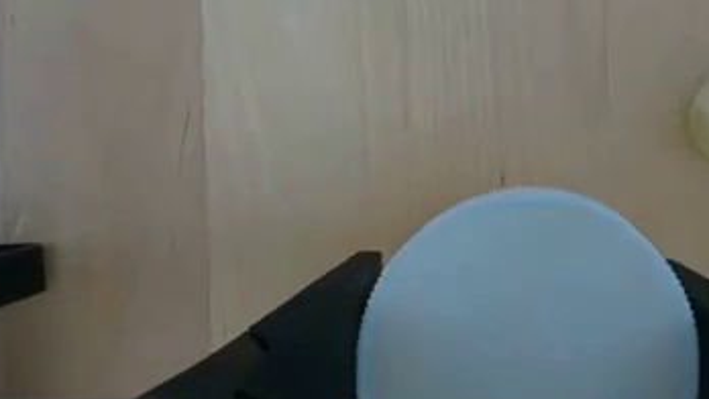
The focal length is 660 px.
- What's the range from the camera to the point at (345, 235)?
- 0.155 meters
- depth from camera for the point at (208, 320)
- 0.161 meters
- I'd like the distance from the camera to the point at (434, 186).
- 0.152 meters
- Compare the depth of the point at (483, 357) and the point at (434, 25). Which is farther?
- the point at (434, 25)
